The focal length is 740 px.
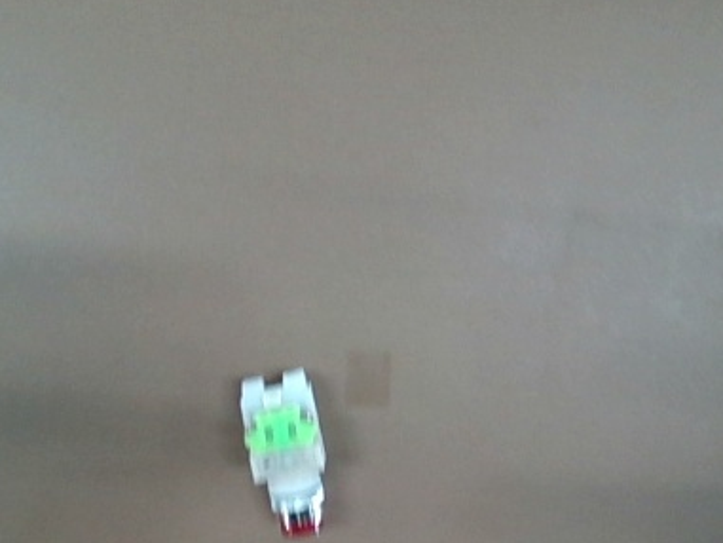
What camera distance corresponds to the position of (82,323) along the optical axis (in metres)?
0.383

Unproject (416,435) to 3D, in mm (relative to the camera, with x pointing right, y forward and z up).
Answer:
(30, 393, -89)

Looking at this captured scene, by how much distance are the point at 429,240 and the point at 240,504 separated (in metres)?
0.175

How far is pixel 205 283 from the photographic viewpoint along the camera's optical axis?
15.19 inches

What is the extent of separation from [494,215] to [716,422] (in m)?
0.170

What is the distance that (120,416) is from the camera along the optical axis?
38.5cm

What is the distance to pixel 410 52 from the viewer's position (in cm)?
38.9

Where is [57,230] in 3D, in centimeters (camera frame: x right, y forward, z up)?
(-15.7, 38.2, 2.1)

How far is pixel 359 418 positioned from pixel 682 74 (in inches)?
9.75

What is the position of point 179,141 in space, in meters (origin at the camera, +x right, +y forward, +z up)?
(-0.093, 0.384, 0.066)

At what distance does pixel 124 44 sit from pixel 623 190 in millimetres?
268

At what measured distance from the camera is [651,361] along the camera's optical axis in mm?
399

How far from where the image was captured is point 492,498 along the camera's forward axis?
0.396 metres

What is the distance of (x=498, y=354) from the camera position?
394 millimetres

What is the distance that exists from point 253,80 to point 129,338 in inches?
5.82

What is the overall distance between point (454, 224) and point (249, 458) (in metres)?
0.161

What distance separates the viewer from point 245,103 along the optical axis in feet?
1.264

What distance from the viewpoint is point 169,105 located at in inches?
15.09
